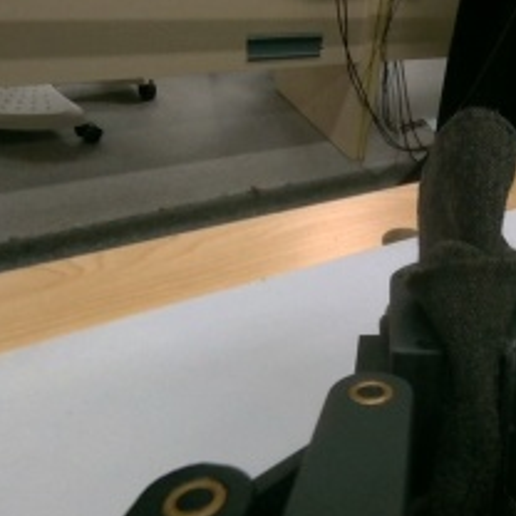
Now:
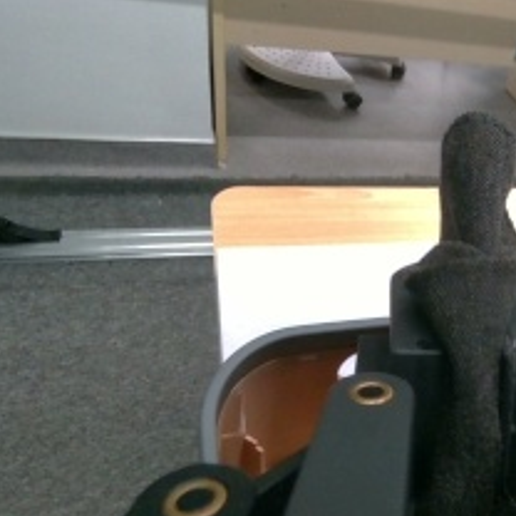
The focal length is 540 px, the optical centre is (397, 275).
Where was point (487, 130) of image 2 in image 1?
moved
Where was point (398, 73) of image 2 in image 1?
[148, 92]
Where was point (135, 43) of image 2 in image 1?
out of view
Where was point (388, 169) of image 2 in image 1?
[137, 206]
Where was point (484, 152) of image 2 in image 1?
moved
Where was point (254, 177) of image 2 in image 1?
out of view
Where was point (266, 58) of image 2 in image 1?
out of view
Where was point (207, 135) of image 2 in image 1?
out of view
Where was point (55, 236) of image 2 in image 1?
out of view
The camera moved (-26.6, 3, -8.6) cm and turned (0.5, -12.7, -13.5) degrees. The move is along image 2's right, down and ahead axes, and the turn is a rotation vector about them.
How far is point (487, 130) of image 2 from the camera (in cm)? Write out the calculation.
Match in image 1: it moved, so can't triangulate
Depth ~ 11.6 cm
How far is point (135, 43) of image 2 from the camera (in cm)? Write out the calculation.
Match in image 1: out of view, so can't triangulate
Depth ~ 116.1 cm
